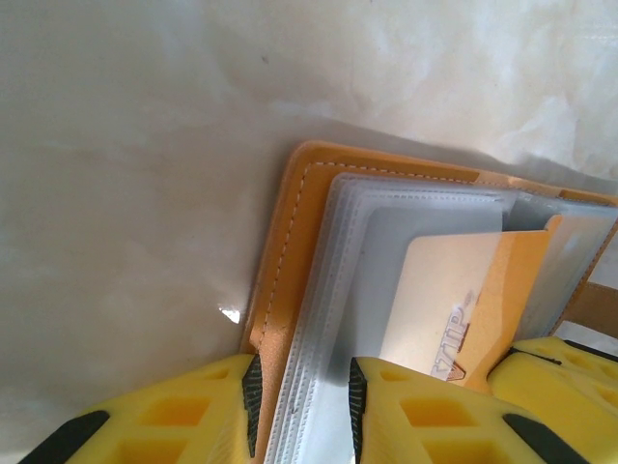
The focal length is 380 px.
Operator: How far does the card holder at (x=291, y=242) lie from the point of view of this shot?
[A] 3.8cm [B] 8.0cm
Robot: [B] 8.0cm
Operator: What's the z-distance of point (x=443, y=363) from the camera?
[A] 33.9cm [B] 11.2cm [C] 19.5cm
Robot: [B] 11.2cm
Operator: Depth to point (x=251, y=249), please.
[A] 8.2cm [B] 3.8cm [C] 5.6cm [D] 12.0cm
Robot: [A] 8.2cm
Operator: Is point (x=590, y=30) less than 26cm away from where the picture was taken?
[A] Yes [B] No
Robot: [A] Yes
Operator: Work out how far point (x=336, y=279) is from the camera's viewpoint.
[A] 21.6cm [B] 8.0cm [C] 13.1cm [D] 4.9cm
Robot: [B] 8.0cm
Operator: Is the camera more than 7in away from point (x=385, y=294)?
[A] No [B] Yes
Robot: [A] No
